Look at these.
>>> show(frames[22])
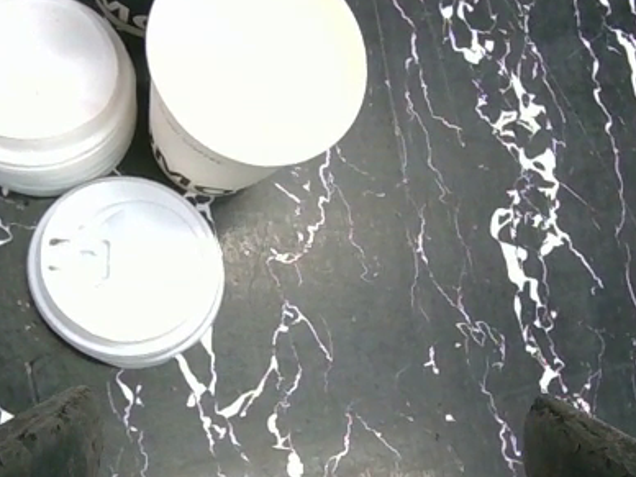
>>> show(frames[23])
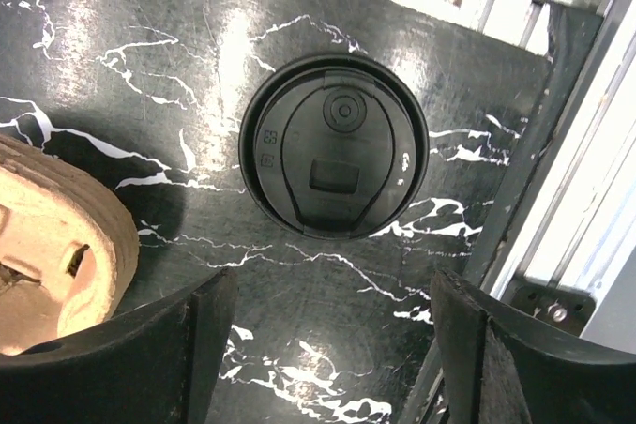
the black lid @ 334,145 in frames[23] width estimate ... 3.5 inches.
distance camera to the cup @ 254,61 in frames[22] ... 10.7 inches.
